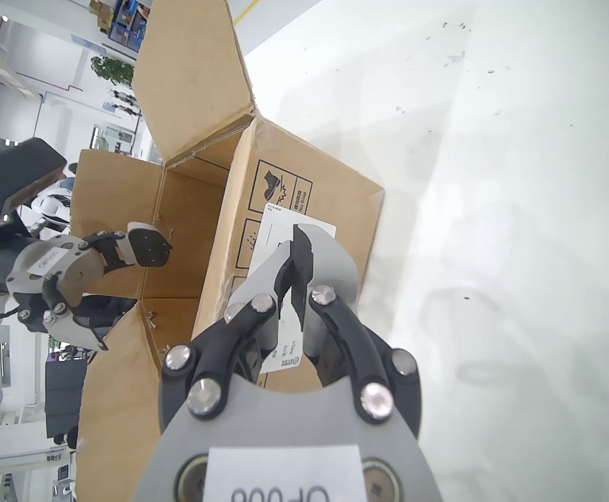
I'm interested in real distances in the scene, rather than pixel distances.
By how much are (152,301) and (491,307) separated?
1.376 ft

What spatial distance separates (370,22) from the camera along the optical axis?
11.08 inches

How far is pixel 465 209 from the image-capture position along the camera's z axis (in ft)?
0.58

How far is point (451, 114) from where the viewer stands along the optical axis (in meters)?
0.20

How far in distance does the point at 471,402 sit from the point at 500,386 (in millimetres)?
24

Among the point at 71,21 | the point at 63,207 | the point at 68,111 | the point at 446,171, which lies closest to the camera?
the point at 446,171

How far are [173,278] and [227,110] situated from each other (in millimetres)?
308

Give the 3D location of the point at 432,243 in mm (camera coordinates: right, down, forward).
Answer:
(116, 1, 192)

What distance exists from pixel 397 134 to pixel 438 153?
51mm

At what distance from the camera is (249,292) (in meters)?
0.09

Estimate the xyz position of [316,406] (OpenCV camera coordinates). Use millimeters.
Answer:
(5, 41, 54)

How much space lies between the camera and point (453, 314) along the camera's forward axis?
17.1 cm

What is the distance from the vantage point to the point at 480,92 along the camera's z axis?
0.589 ft

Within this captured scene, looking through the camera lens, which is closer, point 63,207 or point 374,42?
point 374,42

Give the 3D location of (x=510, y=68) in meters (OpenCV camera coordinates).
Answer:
(0.175, -0.142, 0.164)

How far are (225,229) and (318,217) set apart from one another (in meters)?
0.07

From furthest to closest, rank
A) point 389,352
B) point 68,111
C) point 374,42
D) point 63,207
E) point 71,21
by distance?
point 68,111 > point 71,21 > point 63,207 > point 374,42 > point 389,352

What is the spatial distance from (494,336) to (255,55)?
69.6 cm

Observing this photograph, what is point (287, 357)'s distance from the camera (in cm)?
18.8

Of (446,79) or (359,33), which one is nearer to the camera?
(446,79)

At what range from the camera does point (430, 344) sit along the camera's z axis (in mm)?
179

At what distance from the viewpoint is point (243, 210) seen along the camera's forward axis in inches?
5.55
